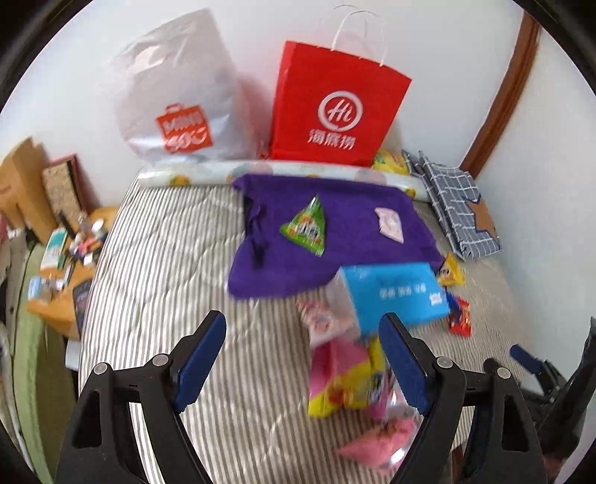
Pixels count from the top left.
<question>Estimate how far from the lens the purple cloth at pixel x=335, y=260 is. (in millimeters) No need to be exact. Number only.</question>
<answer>342</answer>
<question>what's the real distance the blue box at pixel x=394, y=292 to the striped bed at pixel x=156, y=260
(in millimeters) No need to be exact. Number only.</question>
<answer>323</answer>
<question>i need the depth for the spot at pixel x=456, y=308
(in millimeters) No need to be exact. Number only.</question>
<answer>282</answer>
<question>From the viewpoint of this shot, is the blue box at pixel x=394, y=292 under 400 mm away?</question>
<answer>yes</answer>
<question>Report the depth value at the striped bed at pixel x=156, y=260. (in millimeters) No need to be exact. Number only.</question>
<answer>280</answer>
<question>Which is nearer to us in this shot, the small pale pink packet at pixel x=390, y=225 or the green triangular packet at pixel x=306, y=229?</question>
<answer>green triangular packet</answer>
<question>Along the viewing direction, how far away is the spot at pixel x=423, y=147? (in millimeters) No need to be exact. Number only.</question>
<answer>588</answer>
